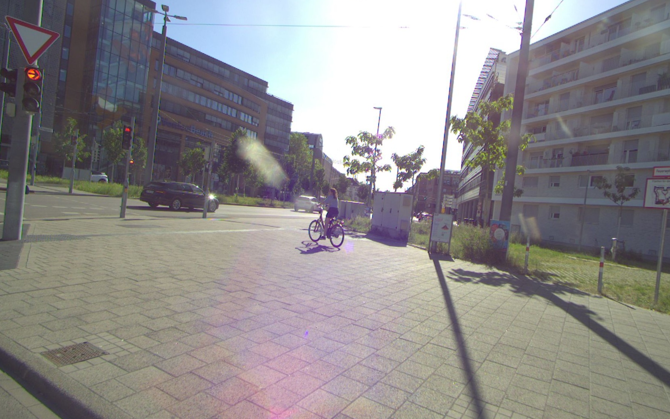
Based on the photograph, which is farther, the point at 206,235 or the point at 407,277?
the point at 206,235

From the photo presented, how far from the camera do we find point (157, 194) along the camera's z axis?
20212 millimetres

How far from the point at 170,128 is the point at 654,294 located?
3075 inches

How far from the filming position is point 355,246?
12.5 metres

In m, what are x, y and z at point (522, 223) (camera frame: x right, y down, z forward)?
(21.35, 1.53, 44.52)

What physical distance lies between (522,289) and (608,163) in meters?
33.8

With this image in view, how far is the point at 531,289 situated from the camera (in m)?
7.85

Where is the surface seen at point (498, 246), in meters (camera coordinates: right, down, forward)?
(4.84, 1.06, 11.59)

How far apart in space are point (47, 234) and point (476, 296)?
913 centimetres

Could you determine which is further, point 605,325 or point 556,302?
point 556,302

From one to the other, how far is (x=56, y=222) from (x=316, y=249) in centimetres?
736

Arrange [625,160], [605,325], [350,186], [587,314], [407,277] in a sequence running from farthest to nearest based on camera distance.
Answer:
[350,186], [625,160], [407,277], [587,314], [605,325]

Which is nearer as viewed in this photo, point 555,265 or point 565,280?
point 565,280

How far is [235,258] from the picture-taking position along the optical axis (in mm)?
8050

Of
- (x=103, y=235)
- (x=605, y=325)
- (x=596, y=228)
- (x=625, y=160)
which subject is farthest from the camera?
(x=596, y=228)

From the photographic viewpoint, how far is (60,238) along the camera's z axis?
852 cm

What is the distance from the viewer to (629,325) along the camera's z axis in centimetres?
569

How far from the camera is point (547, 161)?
40744 millimetres

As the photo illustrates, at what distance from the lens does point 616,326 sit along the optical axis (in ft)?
18.4

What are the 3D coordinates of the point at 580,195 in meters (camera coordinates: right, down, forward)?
(23.52, -1.29, 37.14)

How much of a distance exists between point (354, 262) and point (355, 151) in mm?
14867

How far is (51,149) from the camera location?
198ft

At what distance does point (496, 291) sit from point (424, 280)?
1.33 m
